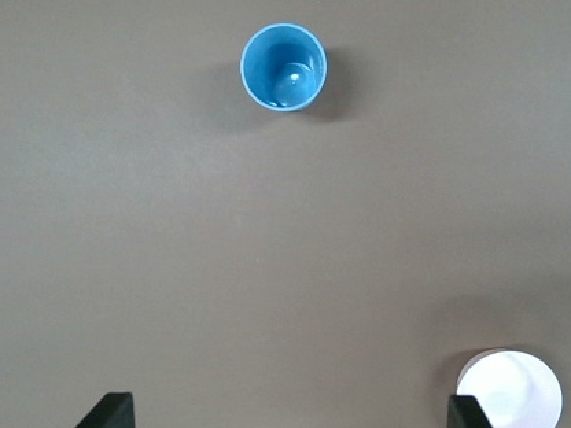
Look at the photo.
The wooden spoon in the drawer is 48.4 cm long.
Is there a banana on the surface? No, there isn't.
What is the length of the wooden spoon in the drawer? The wooden spoon is 48.4 cm long.
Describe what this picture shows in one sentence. A blue cup and a round white object, possibly a cup, sit on a plain greyish-brown surface, with black gripper fingertips at the bottom edge.
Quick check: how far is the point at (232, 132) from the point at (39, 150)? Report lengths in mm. 234
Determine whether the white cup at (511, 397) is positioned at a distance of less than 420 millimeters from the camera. no
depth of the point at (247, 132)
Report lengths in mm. 626
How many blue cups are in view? There is one blue cup.
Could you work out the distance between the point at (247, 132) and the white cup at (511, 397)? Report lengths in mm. 441
